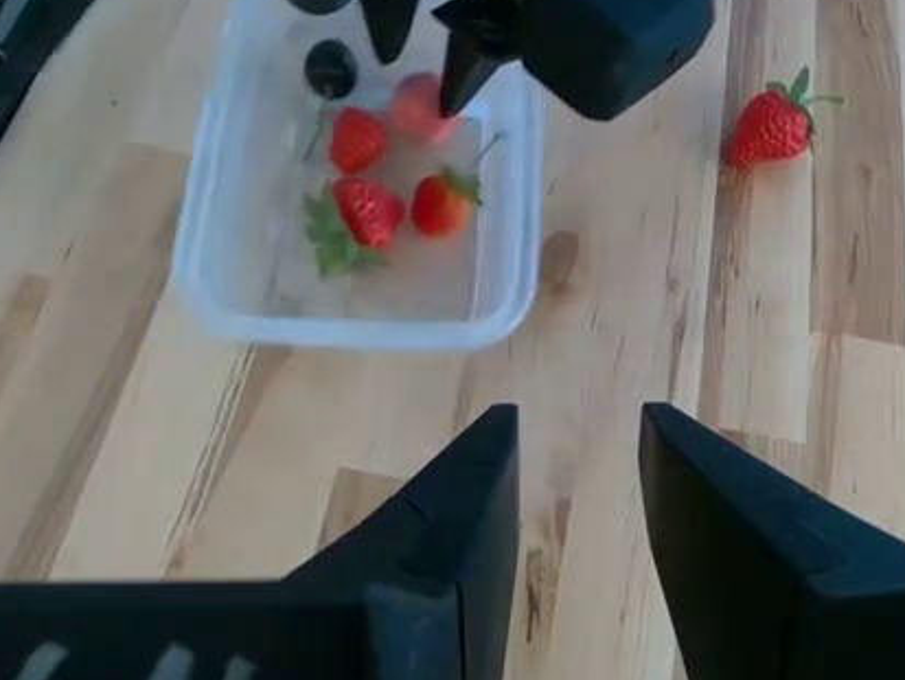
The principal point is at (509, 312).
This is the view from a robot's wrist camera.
Prompt: Where is the dark round berry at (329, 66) located with respect to the camera? Answer as x, y, z in m, with axes x right, y down, z forward.
Response: [-0.081, -0.109, 0.310]

